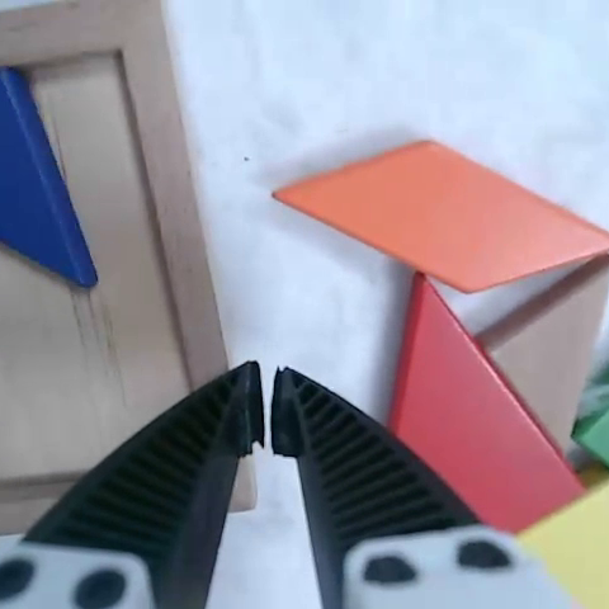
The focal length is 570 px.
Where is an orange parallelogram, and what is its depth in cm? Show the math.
Location: (448, 209)
Edge pixels: (421, 272), (476, 162)
Apparent span = √((476 - 421)² + (272 - 162)²) = 123 px
True span ≈ 2.6 cm
Depth = focal length · true span / apparent span = 570 · 2.6 / 123 = 12.0 cm
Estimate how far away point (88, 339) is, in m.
0.14
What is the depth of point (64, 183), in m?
0.13
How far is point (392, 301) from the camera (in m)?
0.14
